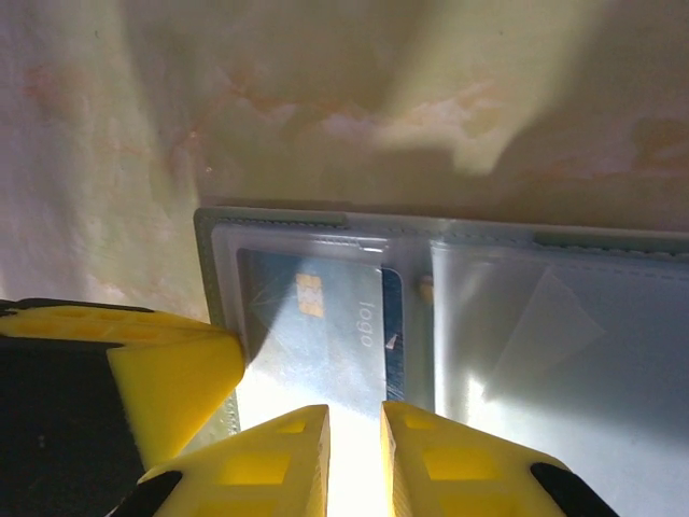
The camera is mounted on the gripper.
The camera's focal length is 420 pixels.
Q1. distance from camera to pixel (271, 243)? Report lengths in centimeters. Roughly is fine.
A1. About 12 cm from the camera.

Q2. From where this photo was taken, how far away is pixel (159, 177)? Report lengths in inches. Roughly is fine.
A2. The depth is 6 in.

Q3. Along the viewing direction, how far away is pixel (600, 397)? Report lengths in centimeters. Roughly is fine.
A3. Around 8 cm.

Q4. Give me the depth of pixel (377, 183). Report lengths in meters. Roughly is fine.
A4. Looks like 0.10 m.

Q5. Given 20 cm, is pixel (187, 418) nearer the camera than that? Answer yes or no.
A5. Yes

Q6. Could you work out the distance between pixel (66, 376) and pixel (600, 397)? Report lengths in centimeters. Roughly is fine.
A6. ~12 cm

